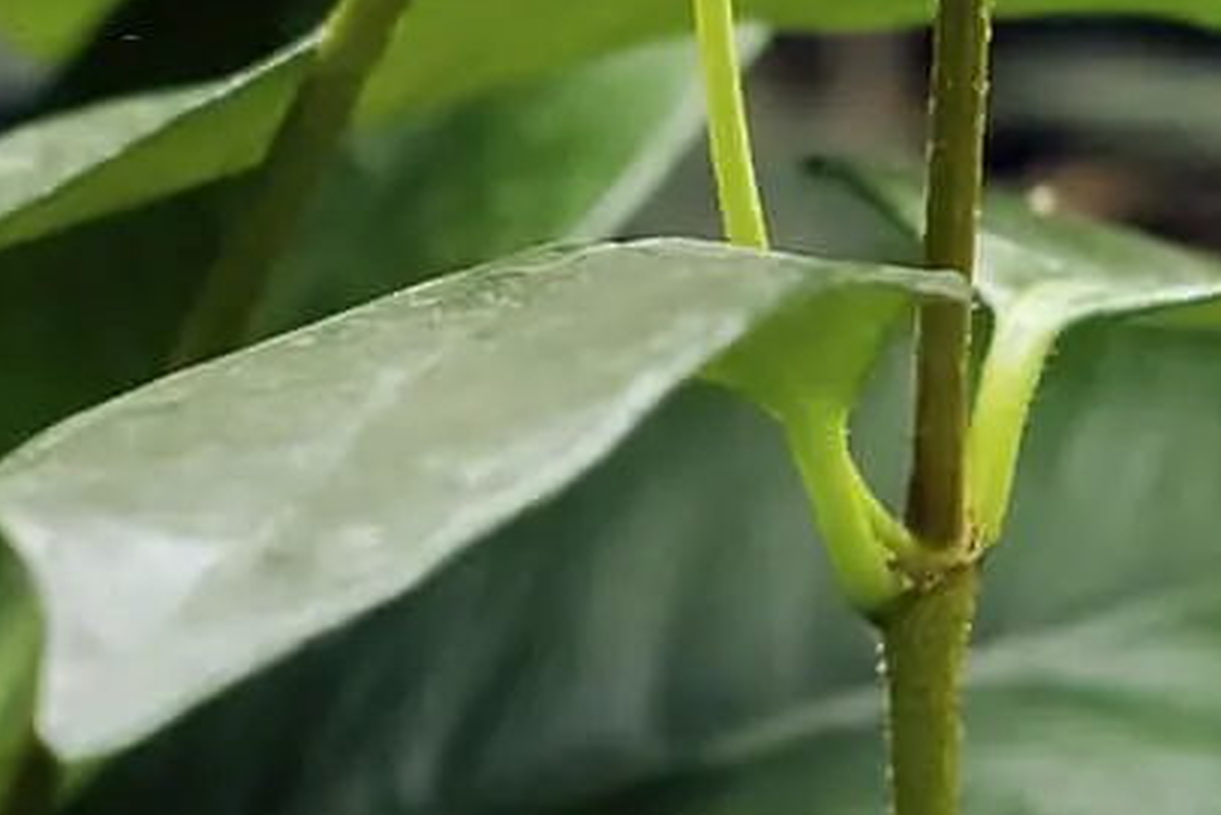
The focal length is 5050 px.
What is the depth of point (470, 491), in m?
0.122
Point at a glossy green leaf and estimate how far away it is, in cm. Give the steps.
Pixel: (353, 464)
Opposite edges: (46, 612), (897, 272)
Size in pixels = √((897 - 46)² + (612 - 272)²) = 916 px
True size ≈ 2.3 cm
Depth = focal length × true size / size in pixels = 5050 × 2.3 / 916 = 12.7 cm
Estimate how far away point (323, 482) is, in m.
0.124
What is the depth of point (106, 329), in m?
0.204
